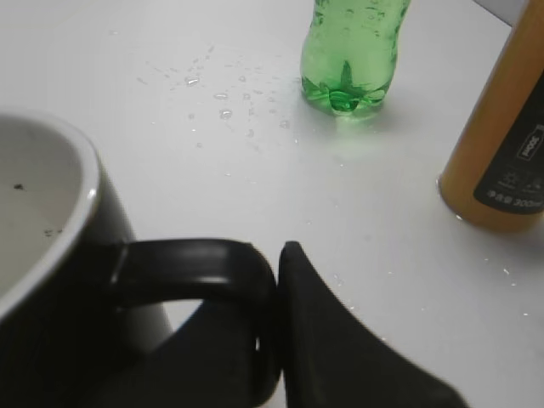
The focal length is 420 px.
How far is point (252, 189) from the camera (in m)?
0.219
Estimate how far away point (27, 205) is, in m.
0.120
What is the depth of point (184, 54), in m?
0.320
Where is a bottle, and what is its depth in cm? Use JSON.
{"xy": [348, 63], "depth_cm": 24.7}
